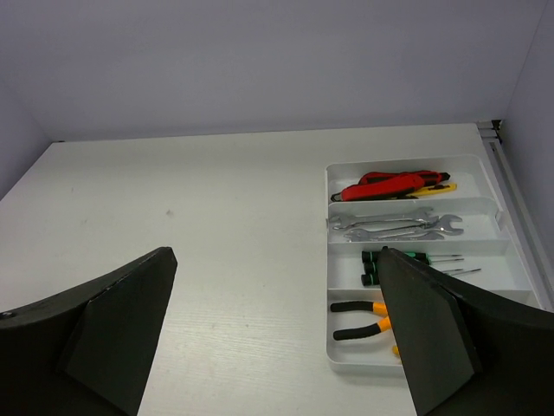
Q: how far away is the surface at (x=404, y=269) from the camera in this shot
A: Approx. 11.7 centimetres
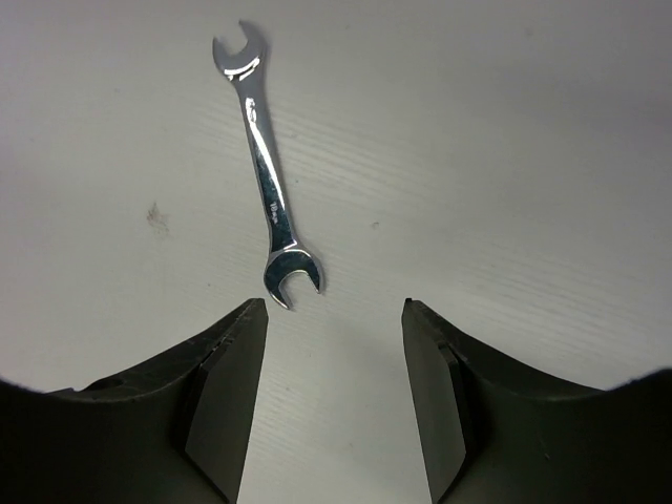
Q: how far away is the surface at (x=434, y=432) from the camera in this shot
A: Approx. 10.2 centimetres
